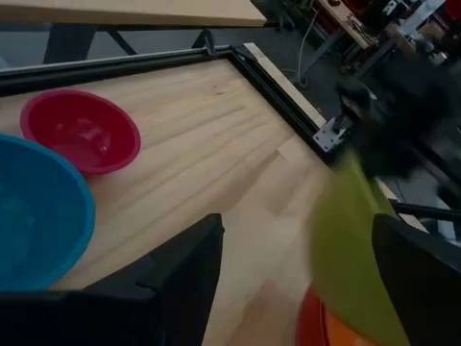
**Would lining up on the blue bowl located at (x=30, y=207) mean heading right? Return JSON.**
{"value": false}

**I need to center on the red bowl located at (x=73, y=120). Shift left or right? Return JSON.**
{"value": "left"}

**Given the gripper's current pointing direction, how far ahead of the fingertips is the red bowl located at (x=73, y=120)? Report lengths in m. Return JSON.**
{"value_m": 0.273}

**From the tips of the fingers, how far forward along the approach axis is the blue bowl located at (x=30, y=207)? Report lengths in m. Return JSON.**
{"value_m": 0.169}

